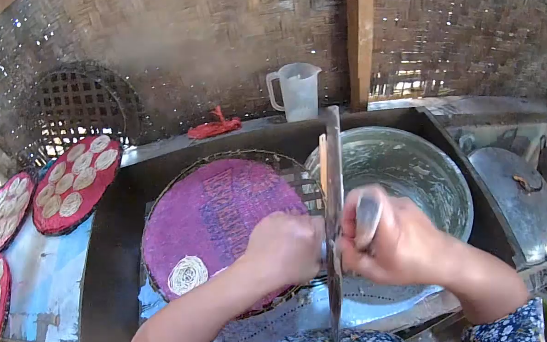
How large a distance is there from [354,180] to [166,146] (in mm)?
637

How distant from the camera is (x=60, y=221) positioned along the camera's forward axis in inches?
22.01

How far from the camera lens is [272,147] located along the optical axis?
89.9 cm

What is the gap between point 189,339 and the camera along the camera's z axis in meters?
0.261

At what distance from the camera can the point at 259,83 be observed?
33.36 inches

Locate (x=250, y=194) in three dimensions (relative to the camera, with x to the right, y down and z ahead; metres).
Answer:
(-0.048, 0.050, 0.587)

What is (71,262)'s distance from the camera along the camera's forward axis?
0.494 meters

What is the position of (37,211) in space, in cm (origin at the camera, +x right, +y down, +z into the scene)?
(-68.6, 9.5, 60.2)

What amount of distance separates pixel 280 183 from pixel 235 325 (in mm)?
356

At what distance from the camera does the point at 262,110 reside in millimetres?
939

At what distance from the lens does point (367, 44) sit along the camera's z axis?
0.670m

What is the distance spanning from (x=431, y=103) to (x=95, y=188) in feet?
3.681

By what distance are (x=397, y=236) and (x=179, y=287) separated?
402 mm

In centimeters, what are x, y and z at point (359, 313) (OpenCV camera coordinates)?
(20.3, 32.9, 57.8)

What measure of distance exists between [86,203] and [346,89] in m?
0.836

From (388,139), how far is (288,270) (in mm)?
581

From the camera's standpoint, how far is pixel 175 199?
2.005 ft

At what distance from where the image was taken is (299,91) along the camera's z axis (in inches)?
31.73
